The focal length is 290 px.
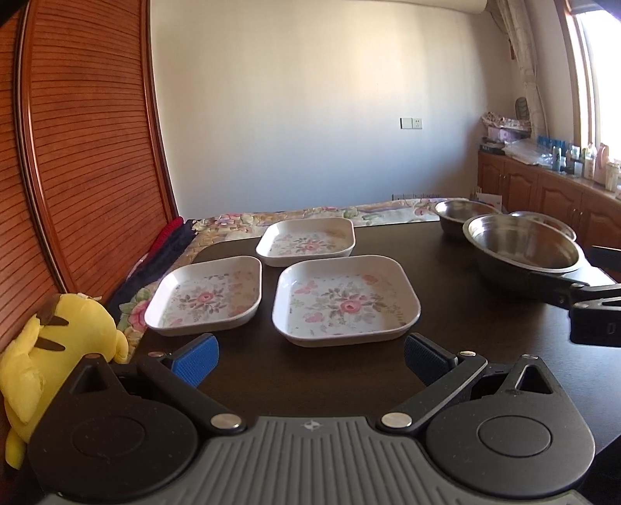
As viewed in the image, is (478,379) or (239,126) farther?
(239,126)

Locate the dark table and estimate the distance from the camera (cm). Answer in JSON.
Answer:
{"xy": [485, 338], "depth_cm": 24.4}

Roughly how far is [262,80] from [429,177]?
1.474 meters

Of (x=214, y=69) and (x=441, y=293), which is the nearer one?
(x=441, y=293)

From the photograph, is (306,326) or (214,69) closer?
(306,326)

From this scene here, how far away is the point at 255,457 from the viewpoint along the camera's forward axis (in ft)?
0.157

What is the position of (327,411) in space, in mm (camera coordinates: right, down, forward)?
(11, 111, 204)

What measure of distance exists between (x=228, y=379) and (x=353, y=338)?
0.394 feet

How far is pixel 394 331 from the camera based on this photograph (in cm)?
24.7

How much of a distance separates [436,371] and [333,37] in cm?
227.6

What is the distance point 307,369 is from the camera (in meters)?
0.245

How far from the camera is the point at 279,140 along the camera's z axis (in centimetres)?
197.0

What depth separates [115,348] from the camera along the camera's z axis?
55.1 centimetres

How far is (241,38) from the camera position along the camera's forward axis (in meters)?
1.582

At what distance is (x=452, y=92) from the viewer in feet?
5.713

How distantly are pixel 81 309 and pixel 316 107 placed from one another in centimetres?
193.5

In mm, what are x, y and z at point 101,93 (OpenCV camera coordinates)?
(-742, -613, 660)

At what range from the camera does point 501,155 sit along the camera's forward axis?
1.634 meters
